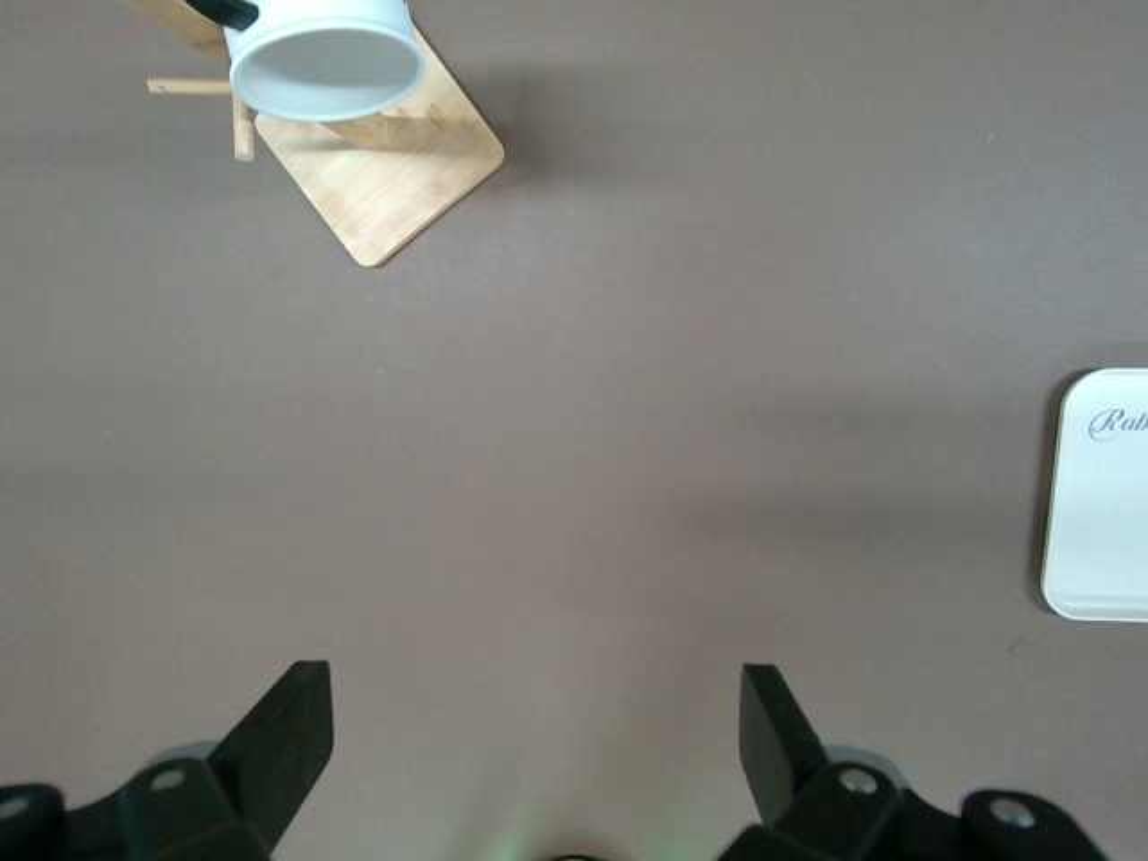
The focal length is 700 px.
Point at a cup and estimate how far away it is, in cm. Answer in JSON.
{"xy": [284, 72], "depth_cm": 33.7}
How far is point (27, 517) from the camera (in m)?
0.688
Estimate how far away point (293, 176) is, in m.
0.601
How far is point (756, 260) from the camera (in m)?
0.588
